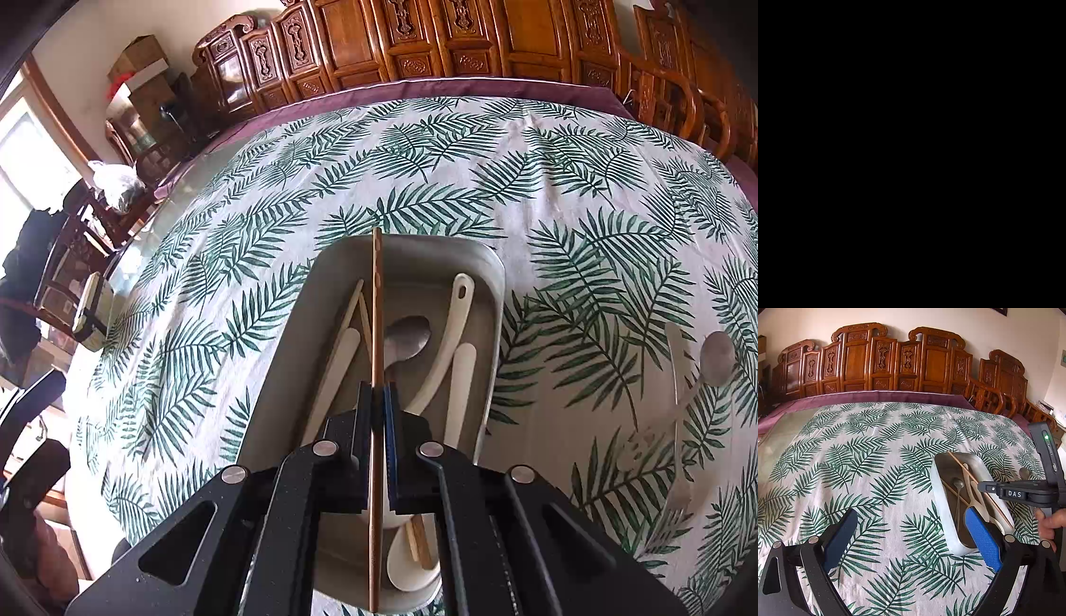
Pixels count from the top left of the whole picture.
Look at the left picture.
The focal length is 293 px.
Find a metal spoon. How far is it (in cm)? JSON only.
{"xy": [408, 337], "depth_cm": 20.4}
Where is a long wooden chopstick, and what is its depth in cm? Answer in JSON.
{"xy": [377, 285], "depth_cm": 15.2}
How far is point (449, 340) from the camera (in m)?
0.19
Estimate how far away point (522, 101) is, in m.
0.35
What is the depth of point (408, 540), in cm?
12.8
